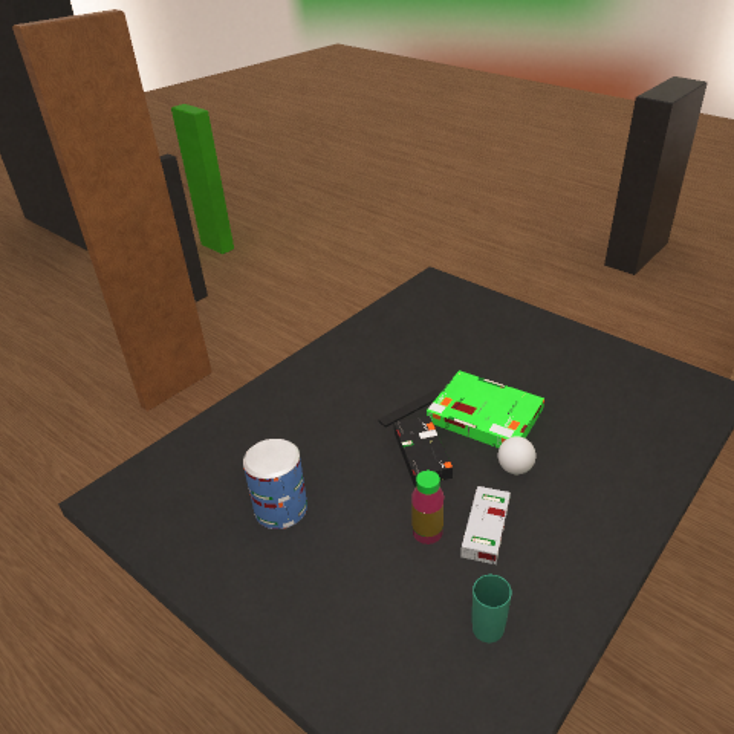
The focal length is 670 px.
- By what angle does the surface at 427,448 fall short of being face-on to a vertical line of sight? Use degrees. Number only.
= 0
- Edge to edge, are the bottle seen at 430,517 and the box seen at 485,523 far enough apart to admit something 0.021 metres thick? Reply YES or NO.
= YES
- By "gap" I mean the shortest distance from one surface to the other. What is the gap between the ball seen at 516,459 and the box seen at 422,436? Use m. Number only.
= 0.071
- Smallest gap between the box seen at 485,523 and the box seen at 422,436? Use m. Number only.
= 0.050
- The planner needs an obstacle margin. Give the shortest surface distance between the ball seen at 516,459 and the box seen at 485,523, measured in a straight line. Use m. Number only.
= 0.042
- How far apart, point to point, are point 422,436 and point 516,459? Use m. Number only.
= 0.154
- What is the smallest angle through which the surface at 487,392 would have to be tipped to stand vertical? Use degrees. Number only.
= 90
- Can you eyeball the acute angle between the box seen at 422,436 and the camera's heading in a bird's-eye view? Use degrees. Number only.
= 10
